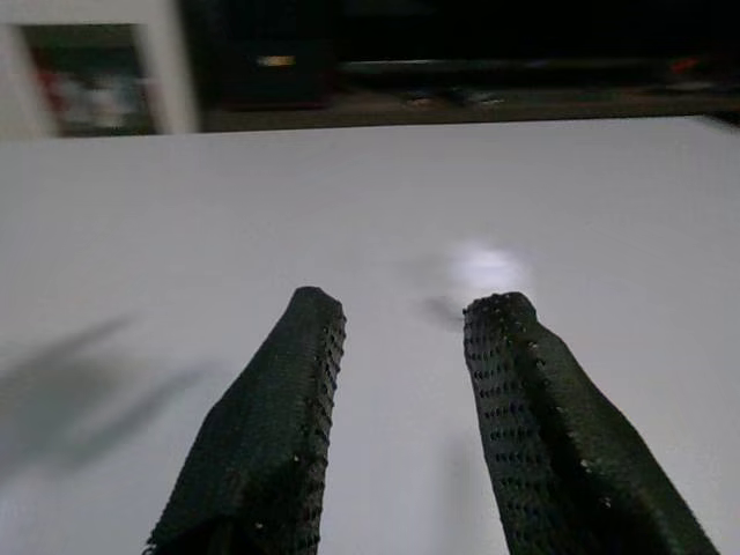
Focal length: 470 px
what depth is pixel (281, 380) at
6.7 cm
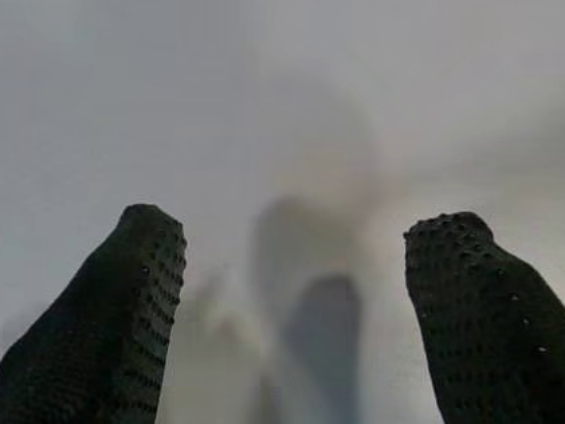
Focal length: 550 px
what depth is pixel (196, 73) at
13.6 cm
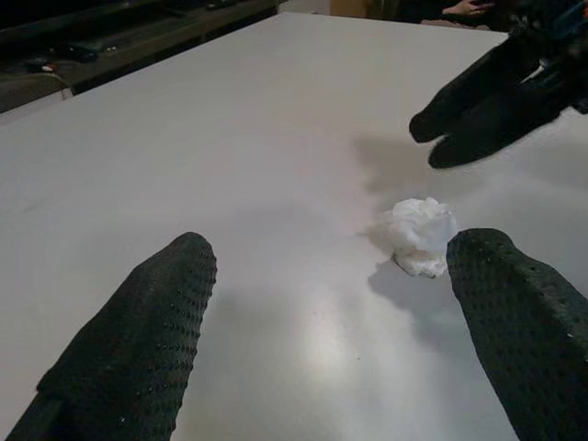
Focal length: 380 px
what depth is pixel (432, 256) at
24.8 cm
